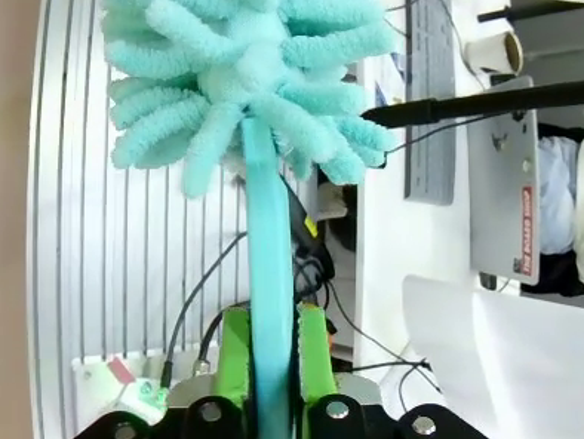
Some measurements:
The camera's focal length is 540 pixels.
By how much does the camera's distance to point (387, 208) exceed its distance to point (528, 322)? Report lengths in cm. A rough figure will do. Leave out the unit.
28

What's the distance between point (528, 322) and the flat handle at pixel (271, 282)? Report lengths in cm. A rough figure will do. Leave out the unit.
52

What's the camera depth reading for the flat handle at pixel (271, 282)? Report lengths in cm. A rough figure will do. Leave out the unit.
14

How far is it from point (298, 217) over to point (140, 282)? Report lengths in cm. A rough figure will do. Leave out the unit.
27

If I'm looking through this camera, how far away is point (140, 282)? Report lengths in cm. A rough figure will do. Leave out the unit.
69

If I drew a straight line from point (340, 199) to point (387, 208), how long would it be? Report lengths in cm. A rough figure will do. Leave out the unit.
8

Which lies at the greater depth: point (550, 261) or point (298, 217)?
point (550, 261)

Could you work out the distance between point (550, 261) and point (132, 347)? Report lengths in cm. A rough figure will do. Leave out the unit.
127

